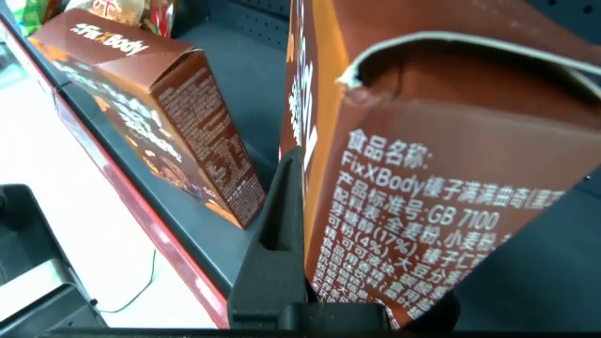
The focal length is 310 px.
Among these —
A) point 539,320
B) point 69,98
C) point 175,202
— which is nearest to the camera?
point 539,320

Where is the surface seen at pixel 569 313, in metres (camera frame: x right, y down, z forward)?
(0.212, 0.111, 0.239)

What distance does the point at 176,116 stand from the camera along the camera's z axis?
0.17m

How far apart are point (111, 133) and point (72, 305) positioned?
226 mm

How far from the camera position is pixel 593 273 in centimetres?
25.3

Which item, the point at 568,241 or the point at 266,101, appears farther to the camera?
the point at 266,101

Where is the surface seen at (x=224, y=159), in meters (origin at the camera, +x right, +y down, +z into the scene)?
(-0.053, -0.008, 0.224)

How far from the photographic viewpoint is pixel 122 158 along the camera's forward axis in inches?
14.80

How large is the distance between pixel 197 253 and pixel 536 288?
0.971ft

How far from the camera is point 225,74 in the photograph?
0.48m

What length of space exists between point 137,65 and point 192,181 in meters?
0.12

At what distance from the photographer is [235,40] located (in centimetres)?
54.1

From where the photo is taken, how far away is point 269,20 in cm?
48.3

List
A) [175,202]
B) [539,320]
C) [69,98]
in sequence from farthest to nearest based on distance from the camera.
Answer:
[69,98], [175,202], [539,320]

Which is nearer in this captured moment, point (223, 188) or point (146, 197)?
point (223, 188)

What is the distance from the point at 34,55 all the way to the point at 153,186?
17.84 inches

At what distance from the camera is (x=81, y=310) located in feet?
1.30

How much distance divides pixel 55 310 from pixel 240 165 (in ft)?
1.12

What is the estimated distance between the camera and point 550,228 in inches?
10.92

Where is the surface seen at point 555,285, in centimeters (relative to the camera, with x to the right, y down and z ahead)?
(21.2, 9.5, 25.1)

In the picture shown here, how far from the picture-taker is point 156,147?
24.1 cm

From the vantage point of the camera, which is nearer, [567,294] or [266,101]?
[567,294]

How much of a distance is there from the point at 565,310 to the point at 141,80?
340 mm
